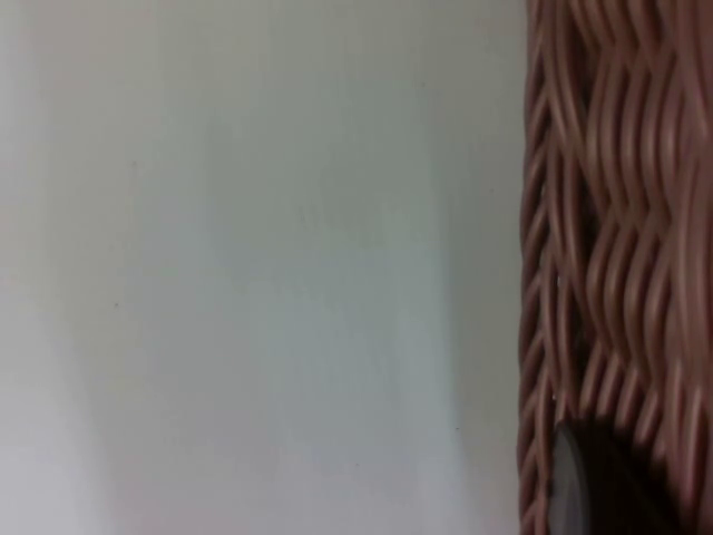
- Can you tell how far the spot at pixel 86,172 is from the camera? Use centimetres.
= 18.9
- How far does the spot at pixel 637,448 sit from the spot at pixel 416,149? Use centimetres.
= 12.7
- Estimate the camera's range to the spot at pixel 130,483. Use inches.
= 8.0
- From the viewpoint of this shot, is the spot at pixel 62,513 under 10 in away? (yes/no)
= yes
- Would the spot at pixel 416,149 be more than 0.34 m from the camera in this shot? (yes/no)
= no
